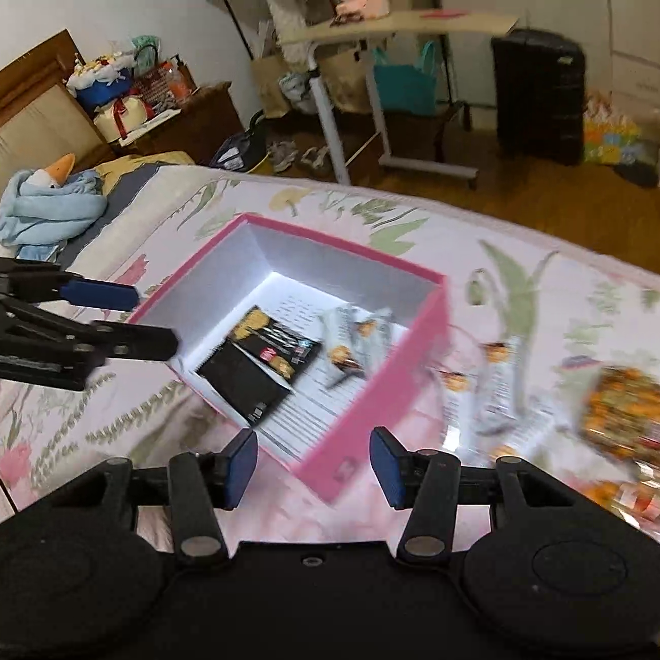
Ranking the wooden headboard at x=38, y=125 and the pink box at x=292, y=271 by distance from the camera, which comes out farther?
The wooden headboard

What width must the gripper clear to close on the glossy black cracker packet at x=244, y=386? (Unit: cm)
Roughly 5.6 cm

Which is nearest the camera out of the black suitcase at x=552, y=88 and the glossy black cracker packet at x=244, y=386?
The glossy black cracker packet

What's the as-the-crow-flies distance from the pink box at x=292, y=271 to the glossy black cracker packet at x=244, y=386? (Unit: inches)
Roughly 6.7 in

